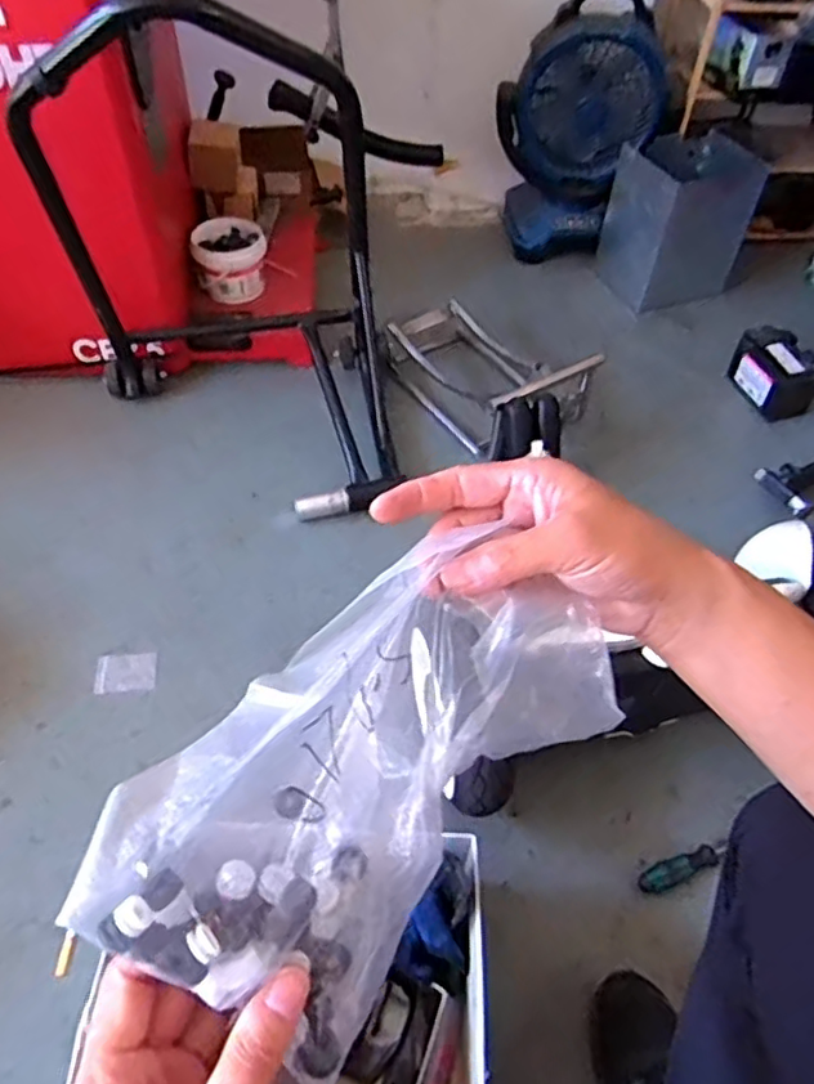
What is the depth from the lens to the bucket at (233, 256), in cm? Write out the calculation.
Edge pixels: (228, 217), (228, 306)
Actual span across the line of sight ≈ 17.8 cm
Span in pixels = 306 - 217 = 89 px
Focal length ≈ 740 px
Depth = focal length * actual span / span in pixels = 740 * 17.8 / 89 = 148.0 cm
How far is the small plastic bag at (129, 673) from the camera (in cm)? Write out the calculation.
Edge pixels: (94, 676), (156, 671)
Actual span across the line of sight ≈ 8.7 cm
Span in pixels = sqrt((156 - 94)^2 + (676 - 671)^2) = 62 px
Depth = focal length * actual span / span in pixels = 740 * 8.7 / 62 = 103.8 cm
